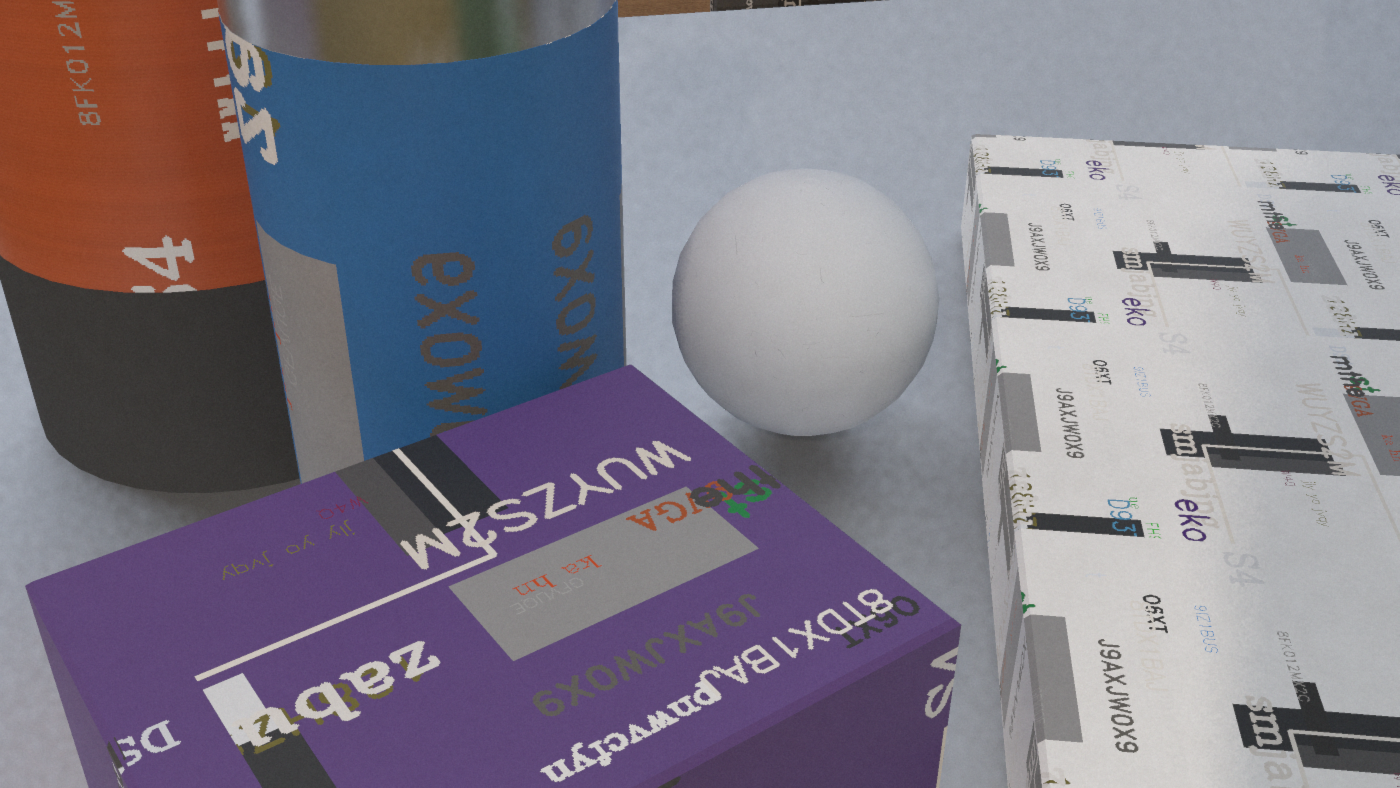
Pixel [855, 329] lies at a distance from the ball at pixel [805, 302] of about 0.01 m.
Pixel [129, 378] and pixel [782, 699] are 0.14 m apart.
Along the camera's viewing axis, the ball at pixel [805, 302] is 0.24 m out.
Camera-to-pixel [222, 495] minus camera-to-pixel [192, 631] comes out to 0.10 m.
